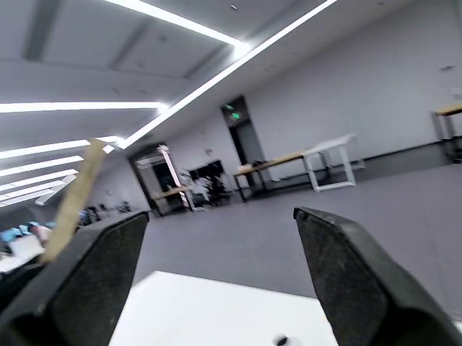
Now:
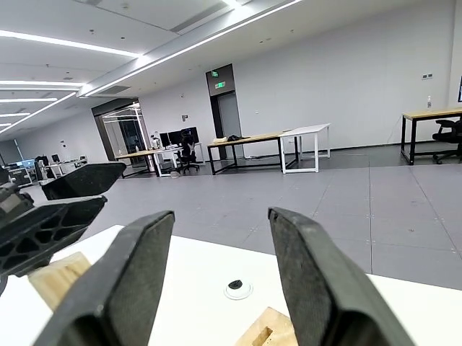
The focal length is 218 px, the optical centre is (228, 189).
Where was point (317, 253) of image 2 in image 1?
on the gripper
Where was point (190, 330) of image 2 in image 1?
out of view
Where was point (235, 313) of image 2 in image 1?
out of view
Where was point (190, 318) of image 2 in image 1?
out of view
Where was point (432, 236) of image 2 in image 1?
out of view
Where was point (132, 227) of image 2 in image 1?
on the gripper
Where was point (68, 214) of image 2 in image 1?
moved
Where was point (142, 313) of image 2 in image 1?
on the gripper
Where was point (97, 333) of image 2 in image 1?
on the gripper
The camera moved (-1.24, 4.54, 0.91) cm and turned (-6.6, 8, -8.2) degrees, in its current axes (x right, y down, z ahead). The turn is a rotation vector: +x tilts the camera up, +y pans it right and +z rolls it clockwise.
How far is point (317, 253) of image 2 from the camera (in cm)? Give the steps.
Match in image 1: it moves with the camera, so can't triangulate
Depth ≈ 6.2 cm
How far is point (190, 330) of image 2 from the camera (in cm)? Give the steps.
Match in image 1: out of view, so can't triangulate
Depth ≈ 33.0 cm
